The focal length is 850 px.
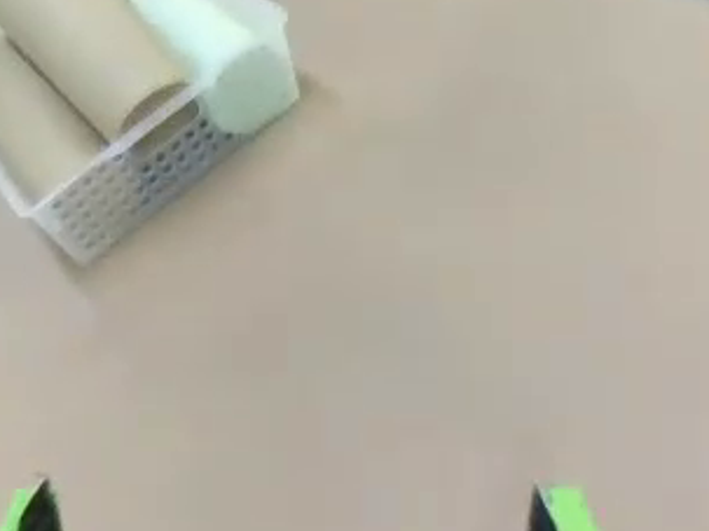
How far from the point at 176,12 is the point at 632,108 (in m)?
0.326

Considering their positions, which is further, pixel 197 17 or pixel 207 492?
pixel 197 17

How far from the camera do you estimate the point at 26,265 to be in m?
0.566

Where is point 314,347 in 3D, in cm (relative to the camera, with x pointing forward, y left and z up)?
(44.5, 2.1, -4.3)

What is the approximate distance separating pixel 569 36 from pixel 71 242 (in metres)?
0.353

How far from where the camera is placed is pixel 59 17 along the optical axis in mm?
493

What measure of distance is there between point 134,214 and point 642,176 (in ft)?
1.040

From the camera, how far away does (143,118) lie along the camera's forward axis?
0.497 metres

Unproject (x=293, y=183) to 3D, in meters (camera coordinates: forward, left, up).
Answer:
(0.534, 0.038, 0.052)

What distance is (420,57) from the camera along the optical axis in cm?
57.8

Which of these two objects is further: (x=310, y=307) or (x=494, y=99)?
(x=494, y=99)

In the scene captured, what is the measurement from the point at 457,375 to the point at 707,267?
13.7cm

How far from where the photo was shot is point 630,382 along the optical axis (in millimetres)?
375

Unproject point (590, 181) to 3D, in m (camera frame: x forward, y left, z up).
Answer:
(0.459, -0.131, 0.046)

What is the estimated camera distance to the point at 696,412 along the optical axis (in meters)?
0.355

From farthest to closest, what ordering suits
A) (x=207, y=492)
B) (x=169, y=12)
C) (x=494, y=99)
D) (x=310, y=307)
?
1. (x=169, y=12)
2. (x=494, y=99)
3. (x=310, y=307)
4. (x=207, y=492)

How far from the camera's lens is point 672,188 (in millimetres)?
439

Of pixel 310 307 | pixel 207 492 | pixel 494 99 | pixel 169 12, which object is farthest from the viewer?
pixel 169 12

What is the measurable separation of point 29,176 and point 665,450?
0.415m

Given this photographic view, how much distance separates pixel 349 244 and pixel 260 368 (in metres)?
0.090

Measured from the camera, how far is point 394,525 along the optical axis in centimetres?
36.7

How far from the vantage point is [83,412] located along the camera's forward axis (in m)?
0.463

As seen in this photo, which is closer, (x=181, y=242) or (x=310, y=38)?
(x=181, y=242)
